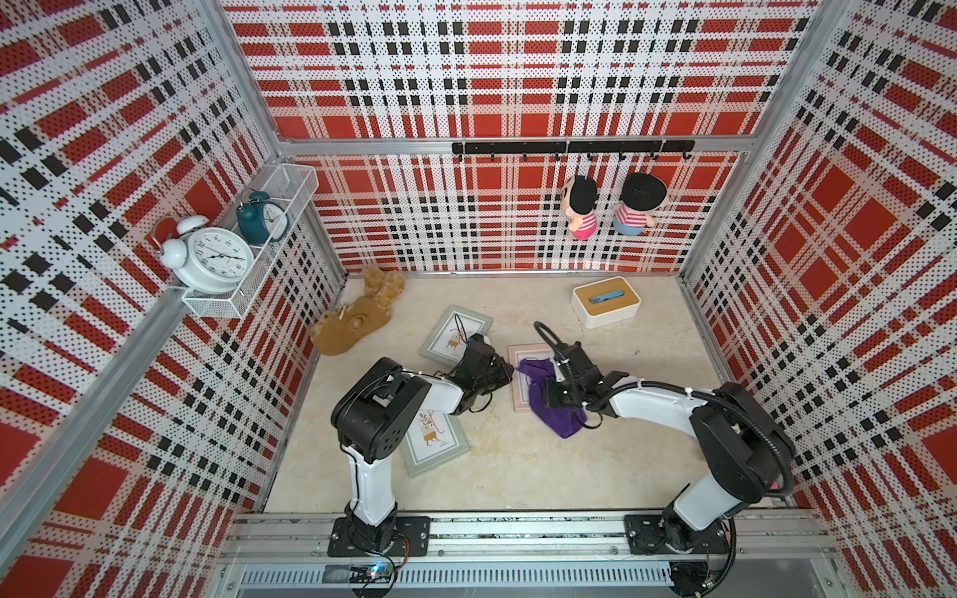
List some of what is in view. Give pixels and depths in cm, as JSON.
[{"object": "white wire shelf basket", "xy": [292, 187], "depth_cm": 92.1}, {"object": "black hook rail", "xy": [686, 147], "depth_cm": 90.0}, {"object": "brown plush toy", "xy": [339, 329], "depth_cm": 98.1}, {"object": "teal alarm clock", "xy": [262, 221], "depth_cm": 72.1}, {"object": "doll with blue clothes", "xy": [643, 193], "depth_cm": 94.0}, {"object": "doll with pink clothes", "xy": [579, 195], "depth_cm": 94.9}]
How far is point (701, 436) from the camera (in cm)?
47.8
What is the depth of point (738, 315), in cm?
102.0
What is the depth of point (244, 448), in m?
0.81
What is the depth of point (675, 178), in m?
1.01
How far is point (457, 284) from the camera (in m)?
1.23
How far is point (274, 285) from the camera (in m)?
0.93
